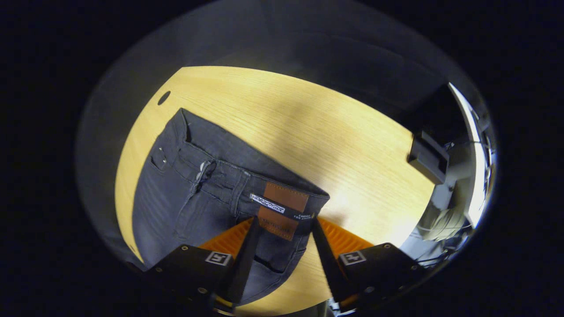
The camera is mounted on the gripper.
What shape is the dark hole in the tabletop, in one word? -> Oval
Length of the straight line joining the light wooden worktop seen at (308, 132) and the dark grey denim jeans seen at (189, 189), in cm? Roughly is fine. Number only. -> 18
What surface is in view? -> A light wooden tabletop
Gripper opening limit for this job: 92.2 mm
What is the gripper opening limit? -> 92.2 mm
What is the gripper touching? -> It seems to be at the waistband of the dark jeans, near the brown patch.
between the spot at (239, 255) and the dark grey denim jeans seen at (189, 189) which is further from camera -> dark grey denim jeans seen at (189, 189)
